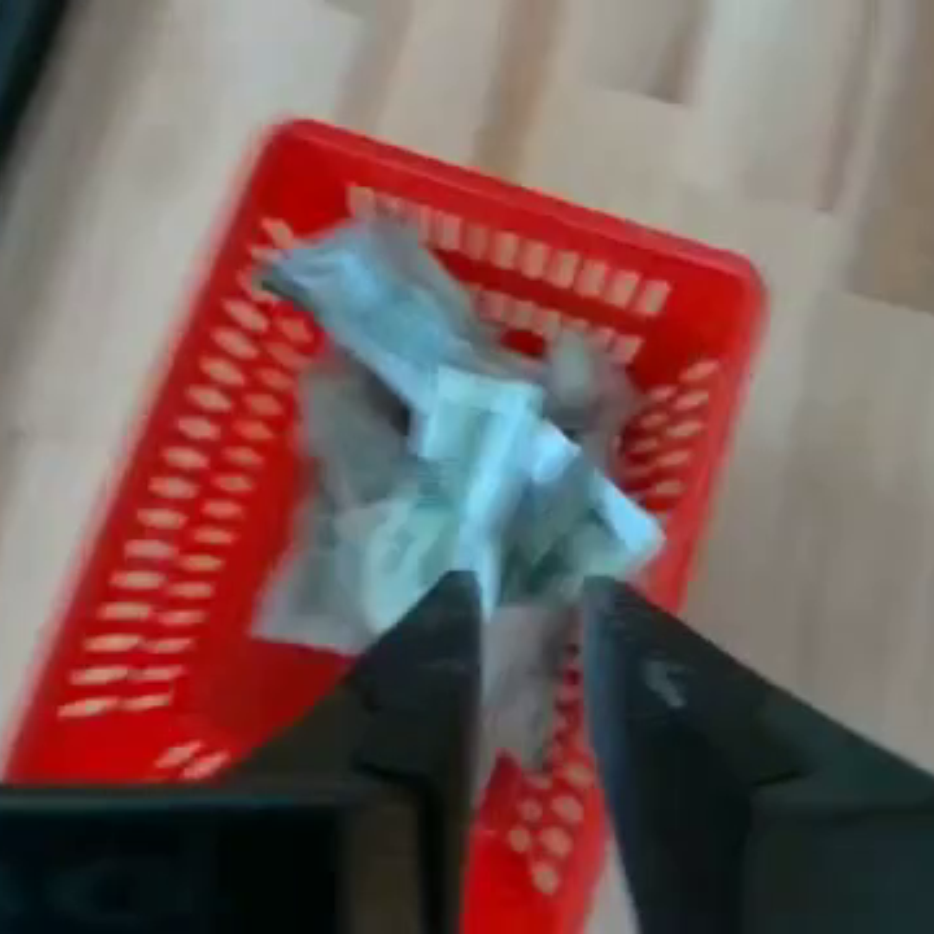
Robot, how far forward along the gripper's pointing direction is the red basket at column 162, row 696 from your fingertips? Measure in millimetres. 73 millimetres
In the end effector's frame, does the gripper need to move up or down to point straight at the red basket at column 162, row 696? down
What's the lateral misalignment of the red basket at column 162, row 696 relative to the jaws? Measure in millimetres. 83 millimetres left
